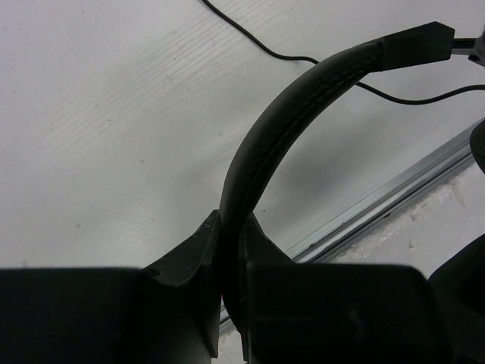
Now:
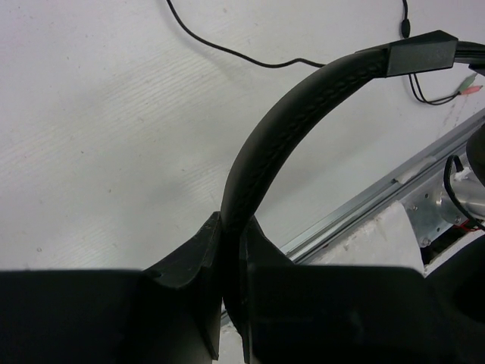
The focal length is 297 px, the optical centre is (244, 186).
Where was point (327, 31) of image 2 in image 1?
out of view
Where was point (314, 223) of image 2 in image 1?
[374, 189]
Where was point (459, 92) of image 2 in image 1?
out of view
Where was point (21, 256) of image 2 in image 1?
[62, 232]
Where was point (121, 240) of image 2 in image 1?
[159, 214]
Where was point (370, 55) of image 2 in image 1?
on the gripper
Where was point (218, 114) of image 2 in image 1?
[257, 66]
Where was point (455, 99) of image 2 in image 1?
out of view
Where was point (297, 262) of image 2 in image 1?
[354, 234]
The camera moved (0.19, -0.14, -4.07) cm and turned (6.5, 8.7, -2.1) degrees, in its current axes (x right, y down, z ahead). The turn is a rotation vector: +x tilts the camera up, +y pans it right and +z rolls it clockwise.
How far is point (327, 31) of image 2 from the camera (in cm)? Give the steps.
Same point in image 1: out of view, so can't triangulate
Depth by eye ≈ 34.4 cm
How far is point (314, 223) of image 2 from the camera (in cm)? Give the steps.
Same point in image 1: (374, 189)
Lens distortion: small
Without the rotation = (374, 189) rotated by (-6.5, -8.7, 2.1) degrees = (323, 226)
Shift in x = 323 − 314 = 9 px, too small to triangulate
Depth by eye ≈ 37.6 cm
